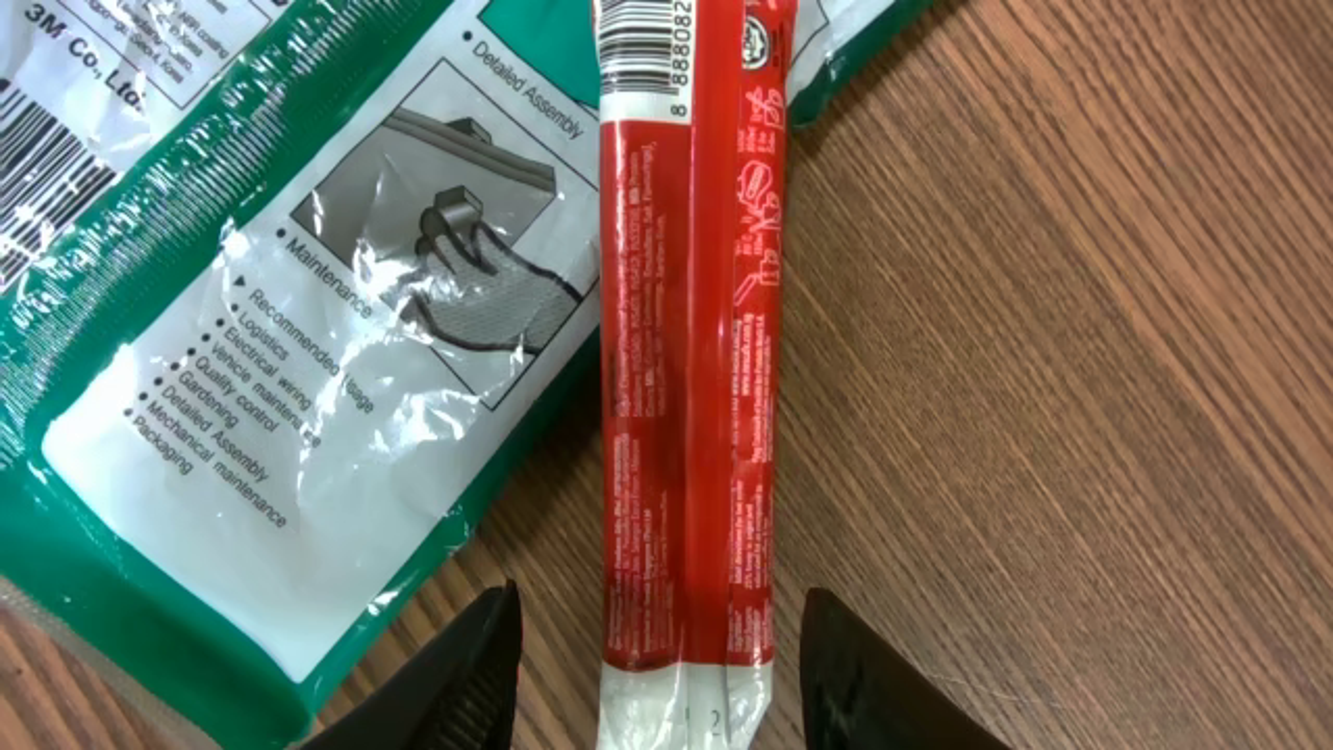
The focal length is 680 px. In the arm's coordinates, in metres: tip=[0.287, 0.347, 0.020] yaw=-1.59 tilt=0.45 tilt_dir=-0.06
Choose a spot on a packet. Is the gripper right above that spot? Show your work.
Packet: pixel (298, 326)
Where the gripper would land: (658, 609)
Gap right in the picture ≈ -0.061 m
Gap up in the picture ≈ 0.043 m
Picture right, in the arm's axes = (cos(yaw), sin(yaw)) = (cos(-1.59), sin(-1.59)) = (-0.019, -1.000)
Picture up, in the arm's axes = (-sin(yaw), cos(yaw)) = (1.000, -0.019)
Move = gap right × picture right + gap up × picture up = -0.061 × (-0.019, -1.000) + 0.043 × (1.000, -0.019) = (0.044, 0.060) m
Target = tip + move = (0.287, 0.347) + (0.044, 0.060) = (0.331, 0.407) m
Length of the move = √(0.044² + 0.060²) = 0.074 m
Lined up (within 0.02 m)? 0.074 ≥ 0.02, so no
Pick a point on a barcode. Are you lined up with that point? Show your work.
Barcode: pixel (640, 80)
Where the gripper would land: (658, 609)
Gap right in the picture ≈ -0.003 m
Gap up in the picture ≈ 0.076 m
Picture right, in the arm's axes = (cos(yaw), sin(yaw)) = (cos(-1.59), sin(-1.59)) = (-0.019, -1.000)
Picture up, in the arm's axes = (-sin(yaw), cos(yaw)) = (1.000, -0.019)
Move = gap right × picture right + gap up × picture up = -0.003 × (-0.019, -1.000) + 0.076 × (1.000, -0.019) = (0.076, 0.002) m
Target = tip + move = (0.287, 0.347) + (0.076, 0.002) = (0.363, 0.349) m
Length of the move = √(0.076² + 0.002²) = 0.076 m
Lined up (within 0.02 m)? 0.076 ≥ 0.02, so no
